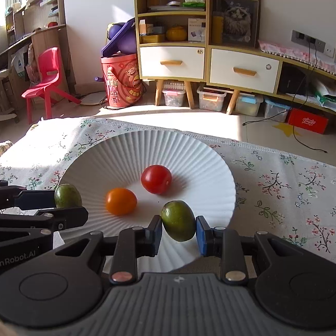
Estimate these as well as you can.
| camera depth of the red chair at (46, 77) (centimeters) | 116.3 |
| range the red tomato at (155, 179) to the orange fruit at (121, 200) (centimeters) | 4.9 |
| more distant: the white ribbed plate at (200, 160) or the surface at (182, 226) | white ribbed plate at (200, 160) |
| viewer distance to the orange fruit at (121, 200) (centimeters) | 20.9 |
